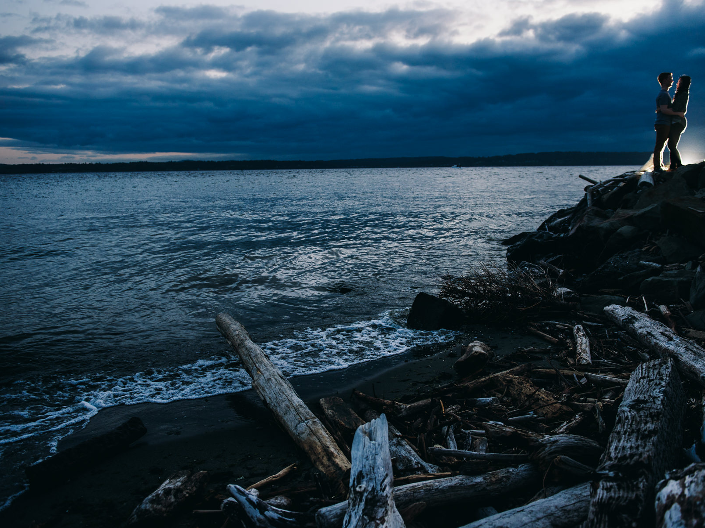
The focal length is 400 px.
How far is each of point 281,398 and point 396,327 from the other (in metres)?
3.95

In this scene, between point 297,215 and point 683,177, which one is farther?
point 297,215

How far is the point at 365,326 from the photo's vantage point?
8277mm

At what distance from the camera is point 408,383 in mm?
5650

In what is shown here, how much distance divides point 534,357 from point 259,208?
3233cm

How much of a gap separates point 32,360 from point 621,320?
378 inches

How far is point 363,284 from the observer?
1161 centimetres

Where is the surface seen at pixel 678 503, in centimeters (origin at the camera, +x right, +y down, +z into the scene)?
(156, 115, 185)

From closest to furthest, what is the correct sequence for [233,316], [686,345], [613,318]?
[686,345] → [613,318] → [233,316]

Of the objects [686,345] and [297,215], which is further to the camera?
[297,215]

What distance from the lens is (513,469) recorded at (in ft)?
9.59

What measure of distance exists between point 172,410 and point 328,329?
11.5ft

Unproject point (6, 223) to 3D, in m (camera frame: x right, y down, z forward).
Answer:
(-22.25, -2.59, 26.43)

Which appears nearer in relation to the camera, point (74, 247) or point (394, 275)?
point (394, 275)

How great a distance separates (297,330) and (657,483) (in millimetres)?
6618

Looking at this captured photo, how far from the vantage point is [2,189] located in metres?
72.5

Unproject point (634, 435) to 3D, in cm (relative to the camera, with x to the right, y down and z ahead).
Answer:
(191, 116, 261)

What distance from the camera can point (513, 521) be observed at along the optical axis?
2.33 meters

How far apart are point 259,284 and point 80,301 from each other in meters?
4.36

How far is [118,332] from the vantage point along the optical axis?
26.8ft

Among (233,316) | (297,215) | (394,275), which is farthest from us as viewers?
(297,215)

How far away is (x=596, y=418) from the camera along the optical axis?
3.44 meters

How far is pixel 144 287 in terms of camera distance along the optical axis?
1150 centimetres
